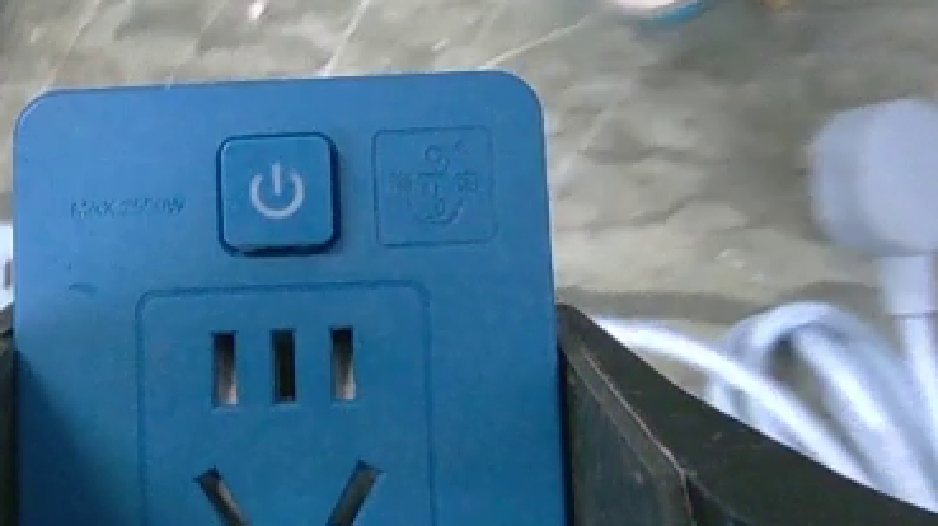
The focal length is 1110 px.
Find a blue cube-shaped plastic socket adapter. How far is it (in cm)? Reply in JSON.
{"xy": [283, 316], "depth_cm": 11.5}
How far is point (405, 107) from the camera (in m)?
0.118
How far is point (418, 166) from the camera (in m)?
0.117
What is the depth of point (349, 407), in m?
0.114
